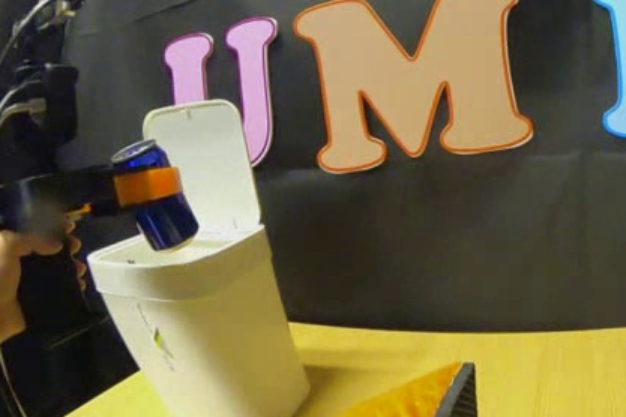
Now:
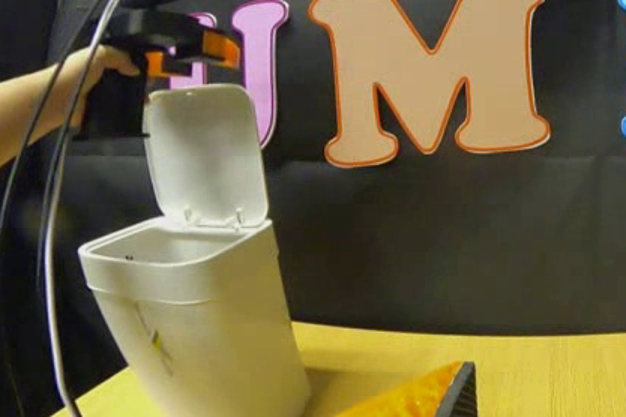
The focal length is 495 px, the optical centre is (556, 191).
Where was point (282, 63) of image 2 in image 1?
[274, 77]
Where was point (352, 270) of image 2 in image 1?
[349, 272]
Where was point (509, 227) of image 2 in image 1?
[499, 225]
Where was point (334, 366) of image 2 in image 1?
[332, 364]
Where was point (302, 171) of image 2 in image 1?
[299, 179]
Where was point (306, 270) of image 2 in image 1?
[307, 273]
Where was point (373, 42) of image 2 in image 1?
[355, 52]
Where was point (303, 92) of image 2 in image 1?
[295, 103]
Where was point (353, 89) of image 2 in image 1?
[340, 98]
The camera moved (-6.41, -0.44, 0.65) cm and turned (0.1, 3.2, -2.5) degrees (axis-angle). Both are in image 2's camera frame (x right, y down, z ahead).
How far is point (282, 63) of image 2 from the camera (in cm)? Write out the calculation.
Match in image 1: (274, 77)
Lens distortion: too large to triangulate
Depth ≈ 69.6 cm
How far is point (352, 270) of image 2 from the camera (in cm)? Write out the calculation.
Match in image 1: (349, 272)
Lens distortion: too large to triangulate
Depth ≈ 77.8 cm
